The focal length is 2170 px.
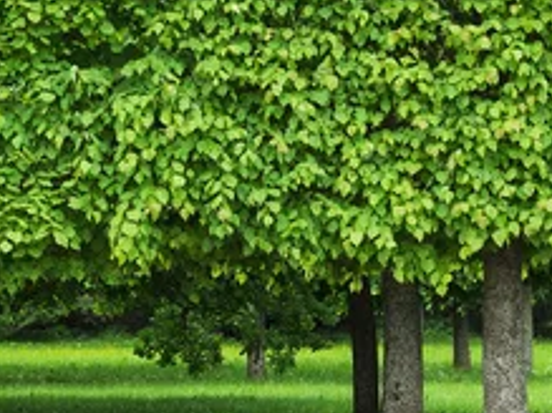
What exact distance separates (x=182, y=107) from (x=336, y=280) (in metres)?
2.52

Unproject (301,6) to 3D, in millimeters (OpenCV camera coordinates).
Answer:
(219, -1738, 18815)

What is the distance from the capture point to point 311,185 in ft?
60.8

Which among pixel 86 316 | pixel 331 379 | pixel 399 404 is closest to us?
pixel 399 404

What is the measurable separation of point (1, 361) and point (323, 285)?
20202 millimetres

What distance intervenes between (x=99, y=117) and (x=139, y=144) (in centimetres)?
56

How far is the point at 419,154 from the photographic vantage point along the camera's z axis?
18380 mm

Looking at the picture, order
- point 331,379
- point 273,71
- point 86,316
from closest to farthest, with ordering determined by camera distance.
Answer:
point 273,71
point 331,379
point 86,316

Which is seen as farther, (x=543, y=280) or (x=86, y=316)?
(x=86, y=316)

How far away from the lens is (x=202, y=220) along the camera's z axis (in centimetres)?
1851

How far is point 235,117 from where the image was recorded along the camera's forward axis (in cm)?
1863

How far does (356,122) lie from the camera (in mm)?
18374

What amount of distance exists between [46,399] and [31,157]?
608 inches

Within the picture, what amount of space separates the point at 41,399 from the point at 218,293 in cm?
445

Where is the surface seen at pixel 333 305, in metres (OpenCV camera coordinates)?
(0.83, 1.42, 31.23)

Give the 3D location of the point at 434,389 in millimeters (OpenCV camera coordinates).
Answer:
(2686, 3095, 37133)

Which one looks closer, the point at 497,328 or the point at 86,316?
the point at 497,328

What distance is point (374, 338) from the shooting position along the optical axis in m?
28.7

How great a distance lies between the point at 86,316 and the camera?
5839 centimetres

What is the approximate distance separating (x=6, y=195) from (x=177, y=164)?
1526mm

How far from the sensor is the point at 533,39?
730 inches

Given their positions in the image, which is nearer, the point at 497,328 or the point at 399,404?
the point at 497,328

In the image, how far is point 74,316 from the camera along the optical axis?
58.8 metres
